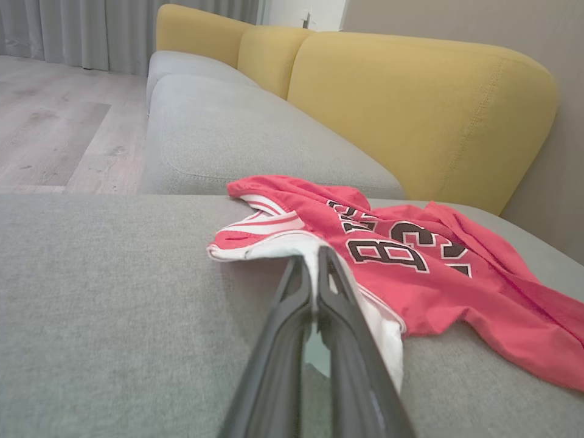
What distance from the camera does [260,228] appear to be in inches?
10.52

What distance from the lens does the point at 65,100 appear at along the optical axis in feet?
6.057

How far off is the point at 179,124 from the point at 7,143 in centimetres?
101.9

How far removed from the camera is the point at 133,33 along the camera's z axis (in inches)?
112.80

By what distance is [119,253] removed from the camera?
23.1 centimetres

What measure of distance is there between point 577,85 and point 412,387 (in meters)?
0.906

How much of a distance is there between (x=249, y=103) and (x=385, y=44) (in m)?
0.459

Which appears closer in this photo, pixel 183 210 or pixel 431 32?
pixel 183 210

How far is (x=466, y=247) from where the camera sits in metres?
0.314

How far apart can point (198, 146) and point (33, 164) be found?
2.980 ft

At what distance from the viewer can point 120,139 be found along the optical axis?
1.460 m

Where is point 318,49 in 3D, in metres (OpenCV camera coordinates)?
(0.113, -0.709, 1.262)

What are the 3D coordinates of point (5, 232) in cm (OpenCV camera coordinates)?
(-21.9, 1.0, 23.3)

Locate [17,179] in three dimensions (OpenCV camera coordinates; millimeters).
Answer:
(-888, -127, 994)

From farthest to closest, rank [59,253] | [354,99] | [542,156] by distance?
1. [354,99]
2. [542,156]
3. [59,253]

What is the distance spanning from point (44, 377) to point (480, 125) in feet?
2.516

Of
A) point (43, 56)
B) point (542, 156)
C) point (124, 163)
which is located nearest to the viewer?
point (542, 156)

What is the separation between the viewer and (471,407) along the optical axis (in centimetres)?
17.0

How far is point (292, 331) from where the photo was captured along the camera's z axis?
0.071 meters

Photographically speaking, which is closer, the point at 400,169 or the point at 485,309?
the point at 485,309

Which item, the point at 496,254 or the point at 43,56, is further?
the point at 43,56

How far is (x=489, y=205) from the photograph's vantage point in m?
0.758

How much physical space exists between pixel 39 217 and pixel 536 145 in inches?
37.47
